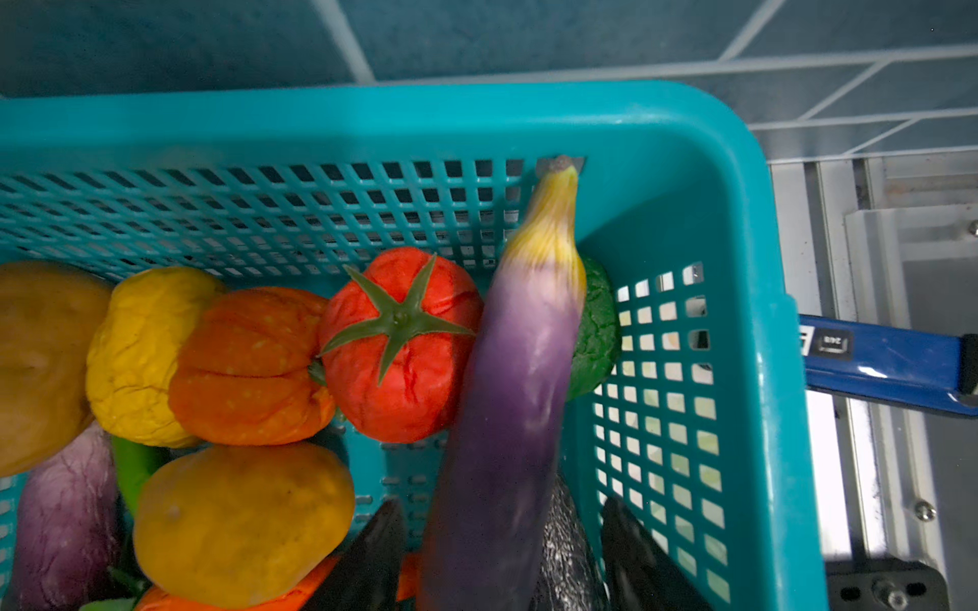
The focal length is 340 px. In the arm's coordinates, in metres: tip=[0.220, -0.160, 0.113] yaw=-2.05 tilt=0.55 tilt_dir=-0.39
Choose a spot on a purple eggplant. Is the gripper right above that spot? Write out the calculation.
Purple eggplant: at (484, 533)
Going straight down, the gripper lands at: (495, 496)
Gap right in the image: about -0.003 m
Gap up in the image: about -0.011 m
Image right, in the arm's axes = (cos(yaw), sin(yaw)) = (cos(-2.05), sin(-2.05)) = (-0.461, -0.887)
Image up, in the arm's axes = (-sin(yaw), cos(yaw)) = (0.887, -0.461)
Move = gap right * image right + gap up * image up = -0.003 * (-0.461, -0.887) + (-0.011) * (0.887, -0.461) = (-0.008, 0.008) m
Target = tip + move = (0.220, -0.160) + (-0.008, 0.008) = (0.212, -0.152) m
Length of the move = sqrt((-0.008)^2 + 0.008^2) = 0.011 m
Lined up (within 0.02 m)? 0.011 < 0.02, so yes
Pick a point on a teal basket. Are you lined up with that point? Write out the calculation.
Teal basket: at (263, 187)
Going straight down, the gripper lands at: (495, 496)
Gap right in the image: about -0.086 m
Gap up in the image: about 0.098 m
Image right, in the arm's axes = (cos(yaw), sin(yaw)) = (cos(-2.05), sin(-2.05)) = (-0.461, -0.887)
Image up, in the arm's axes = (-sin(yaw), cos(yaw)) = (0.887, -0.461)
Move = gap right * image right + gap up * image up = -0.086 * (-0.461, -0.887) + 0.098 * (0.887, -0.461) = (0.127, 0.031) m
Target = tip + move = (0.220, -0.160) + (0.127, 0.031) = (0.347, -0.129) m
Length of the move = sqrt(0.127^2 + 0.031^2) = 0.131 m
Lined up (within 0.02 m)? 0.131 >= 0.02, so no
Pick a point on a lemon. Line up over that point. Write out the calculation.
Lemon: at (158, 304)
Going straight down, the gripper lands at: (495, 496)
Gap right in the image: about -0.151 m
Gap up in the image: about 0.061 m
Image right, in the arm's axes = (cos(yaw), sin(yaw)) = (cos(-2.05), sin(-2.05)) = (-0.461, -0.887)
Image up, in the arm's axes = (-sin(yaw), cos(yaw)) = (0.887, -0.461)
Move = gap right * image right + gap up * image up = -0.151 * (-0.461, -0.887) + 0.061 * (0.887, -0.461) = (0.124, 0.106) m
Target = tip + move = (0.220, -0.160) + (0.124, 0.106) = (0.344, -0.054) m
Length of the move = sqrt(0.124^2 + 0.106^2) = 0.163 m
Lined up before moving (within 0.02 m)? 0.163 >= 0.02, so no
